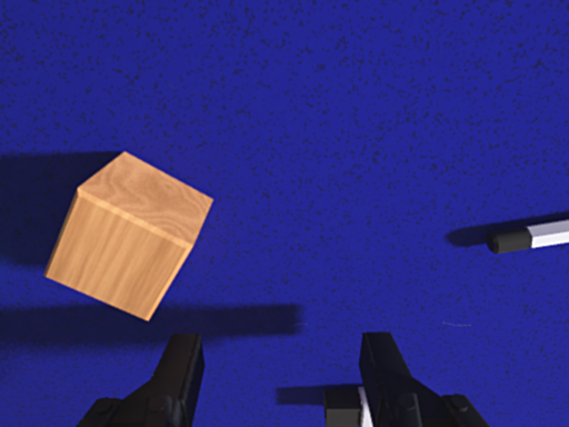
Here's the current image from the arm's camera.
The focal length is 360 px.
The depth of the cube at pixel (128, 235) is 96 millimeters.
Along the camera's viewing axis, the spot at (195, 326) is 153 millimeters out.
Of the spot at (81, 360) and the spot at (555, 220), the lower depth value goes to the spot at (555, 220).
